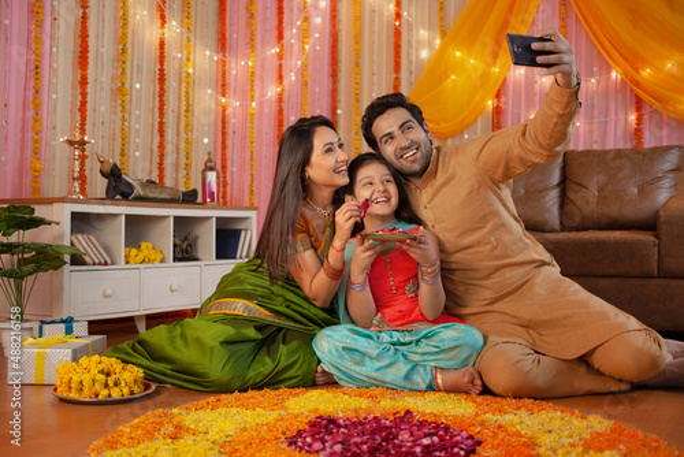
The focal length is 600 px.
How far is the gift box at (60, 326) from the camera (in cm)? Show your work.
Edge pixels: (38, 327), (88, 326)
Actual size ~ 19.6 cm
Size in the image = sqrt((88 - 38)**2 + (327 - 326)**2) = 50 px
Distance from the camera = focal length * actual size / size in the image = 600 * 19.6 / 50 = 235.2 cm
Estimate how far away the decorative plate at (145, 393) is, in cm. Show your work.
Edge pixels: (54, 395), (156, 388)
Actual size ~ 30.6 cm
Size in the image = sqrt((156 - 54)**2 + (395 - 388)**2) = 102 px
Distance from the camera = focal length * actual size / size in the image = 600 * 30.6 / 102 = 180.0 cm
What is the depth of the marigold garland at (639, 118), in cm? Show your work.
Edge pixels: (638, 96), (638, 148)
Actual size ~ 32.3 cm
Size in the image = 148 - 96 = 52 px
Distance from the camera = focal length * actual size / size in the image = 600 * 32.3 / 52 = 372.7 cm
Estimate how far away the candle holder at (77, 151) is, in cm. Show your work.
Edge pixels: (76, 130), (84, 197)
Actual size ~ 34.7 cm
Size in the image = sqrt((84 - 76)**2 + (197 - 130)**2) = 67 px
Distance from the camera = focal length * actual size / size in the image = 600 * 34.7 / 67 = 310.7 cm
